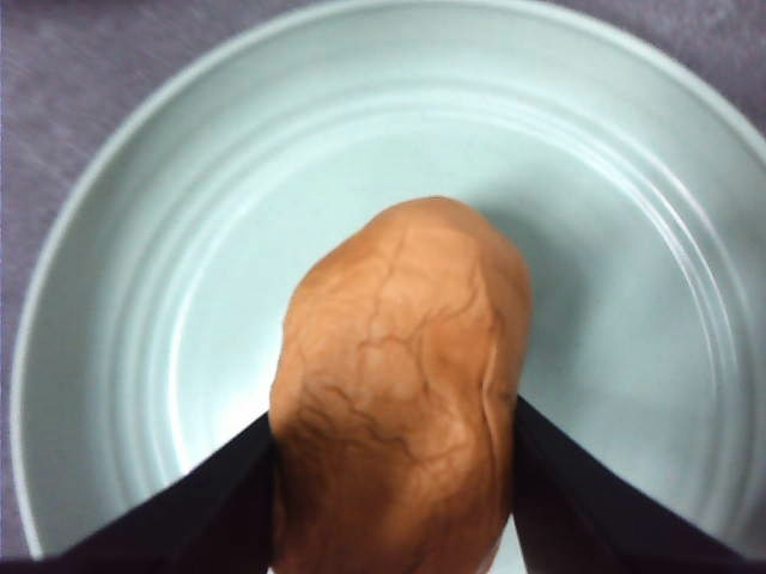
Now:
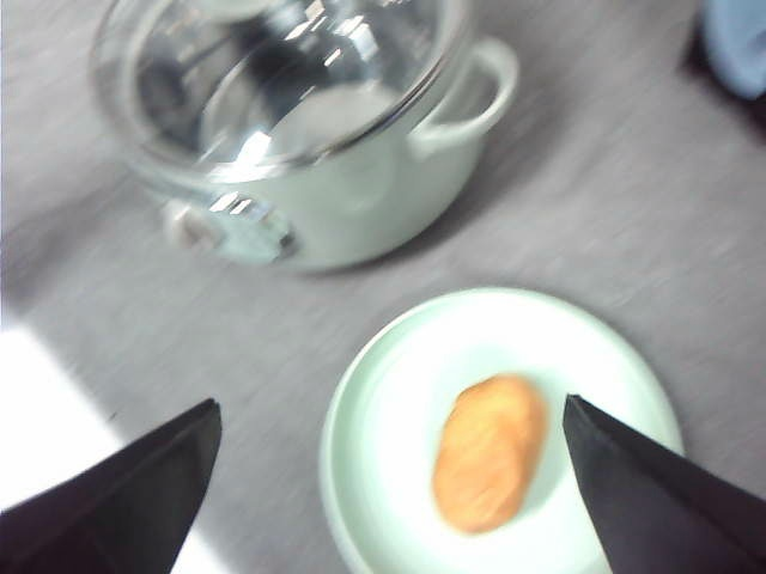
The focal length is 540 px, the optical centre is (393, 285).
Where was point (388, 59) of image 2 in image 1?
out of view
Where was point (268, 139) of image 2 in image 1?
out of view
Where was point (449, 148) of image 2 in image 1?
out of view
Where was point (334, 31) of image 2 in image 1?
out of view
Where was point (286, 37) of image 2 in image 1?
out of view
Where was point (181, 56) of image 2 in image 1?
out of view
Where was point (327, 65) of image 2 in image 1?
out of view
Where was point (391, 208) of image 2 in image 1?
out of view
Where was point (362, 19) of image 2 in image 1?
out of view
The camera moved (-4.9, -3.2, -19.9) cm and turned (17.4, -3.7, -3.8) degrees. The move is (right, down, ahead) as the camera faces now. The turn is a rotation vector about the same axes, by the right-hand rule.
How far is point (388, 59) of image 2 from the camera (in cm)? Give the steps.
In image 1: out of view, so can't triangulate
Estimated depth ~ 42.3 cm
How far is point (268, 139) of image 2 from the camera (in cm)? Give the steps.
In image 1: out of view, so can't triangulate
Estimated depth ~ 43.4 cm
